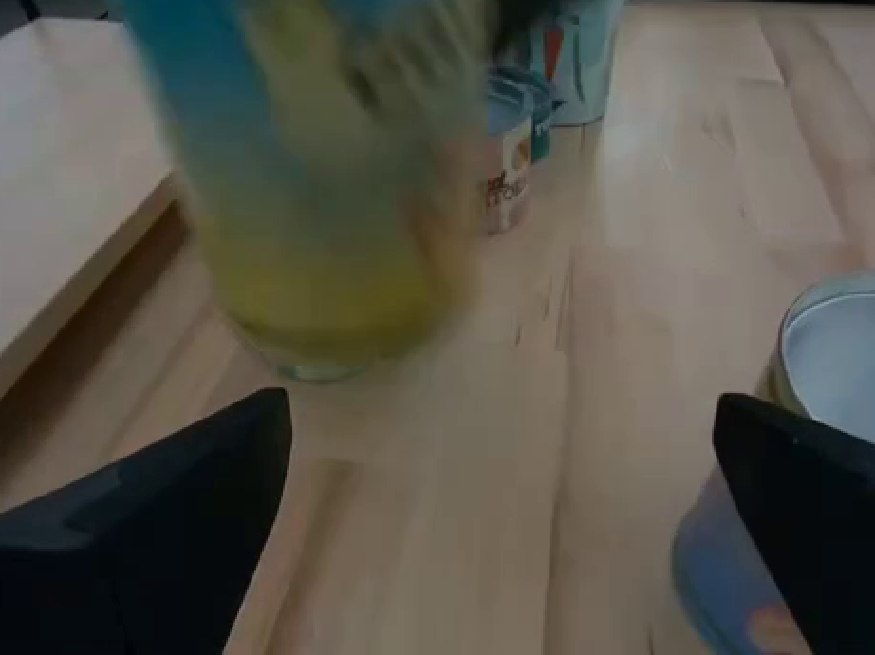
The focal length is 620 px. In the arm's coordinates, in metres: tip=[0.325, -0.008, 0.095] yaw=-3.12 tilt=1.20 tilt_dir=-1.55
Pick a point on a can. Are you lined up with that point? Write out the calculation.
Can: at (509, 107)
Where the gripper would land if lowered vertically: below the image
Offset right in the image ~ 0.013 m
Offset up in the image ~ 0.227 m
Image right, in the arm's axes = (cos(yaw), sin(yaw)) = (cos(-3.12), sin(-3.12)) = (-1.000, -0.022)
Image up, in the arm's axes = (-sin(yaw), cos(yaw)) = (0.022, -1.000)
Move = offset right * image right + offset up * image up = 0.013 * (-1.000, -0.022) + 0.227 * (0.022, -1.000) = (-0.008, -0.227) m
Goal = tip + move = (0.325, -0.008) + (-0.008, -0.227) = (0.317, -0.235) m
Length of the move = sqrt((-0.008)**2 + (-0.227)**2) = 0.227 m
Lined up (within 0.02 m)? 0.227 >= 0.02, so no
